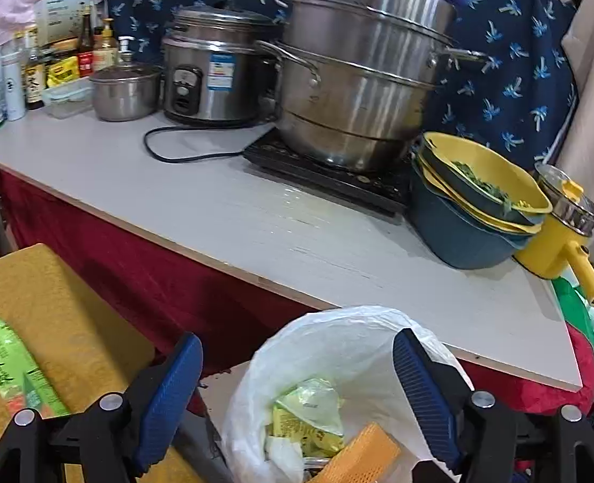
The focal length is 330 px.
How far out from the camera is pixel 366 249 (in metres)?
0.445

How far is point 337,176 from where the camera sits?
1.660ft

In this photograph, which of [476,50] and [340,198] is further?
[476,50]

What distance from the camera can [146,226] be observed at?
1.298 feet

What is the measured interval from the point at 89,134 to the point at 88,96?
169 millimetres

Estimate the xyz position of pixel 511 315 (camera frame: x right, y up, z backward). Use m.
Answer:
(0.312, -0.106, -0.398)

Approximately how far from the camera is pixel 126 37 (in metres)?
0.786

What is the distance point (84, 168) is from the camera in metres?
0.475

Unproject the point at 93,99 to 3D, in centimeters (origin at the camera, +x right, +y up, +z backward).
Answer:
(-48.0, 33.6, -61.8)

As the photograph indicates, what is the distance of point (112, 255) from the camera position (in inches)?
24.02

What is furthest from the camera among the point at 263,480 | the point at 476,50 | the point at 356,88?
the point at 476,50

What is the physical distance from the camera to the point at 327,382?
0.405 meters

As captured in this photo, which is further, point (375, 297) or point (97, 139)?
point (97, 139)

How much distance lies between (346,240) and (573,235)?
0.405 metres

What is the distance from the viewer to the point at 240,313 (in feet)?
1.984

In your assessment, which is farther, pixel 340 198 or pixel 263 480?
pixel 340 198

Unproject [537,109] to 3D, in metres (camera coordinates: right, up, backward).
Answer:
(0.519, 0.286, -0.530)

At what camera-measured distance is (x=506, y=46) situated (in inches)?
21.43

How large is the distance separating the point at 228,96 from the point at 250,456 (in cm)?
62.4

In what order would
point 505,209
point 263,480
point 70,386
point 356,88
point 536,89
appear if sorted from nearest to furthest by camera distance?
point 263,480 < point 70,386 < point 505,209 < point 356,88 < point 536,89

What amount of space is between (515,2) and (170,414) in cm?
90.2

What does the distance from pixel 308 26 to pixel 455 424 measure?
47.9 centimetres

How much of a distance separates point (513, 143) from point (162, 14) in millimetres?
1038
